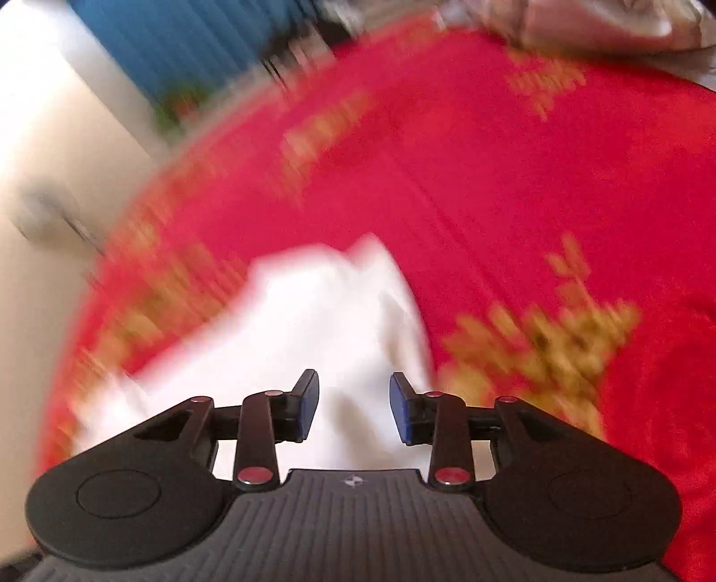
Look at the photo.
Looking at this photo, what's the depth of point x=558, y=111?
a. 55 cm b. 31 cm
b.
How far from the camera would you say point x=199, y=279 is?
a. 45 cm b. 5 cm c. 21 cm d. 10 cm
a.
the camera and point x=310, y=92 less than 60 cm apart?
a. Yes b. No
b.
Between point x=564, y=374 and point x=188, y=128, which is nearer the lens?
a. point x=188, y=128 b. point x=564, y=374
b.
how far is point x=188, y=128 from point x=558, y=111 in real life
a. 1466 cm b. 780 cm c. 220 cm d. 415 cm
c.
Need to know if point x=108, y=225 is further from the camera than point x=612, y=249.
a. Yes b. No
a.
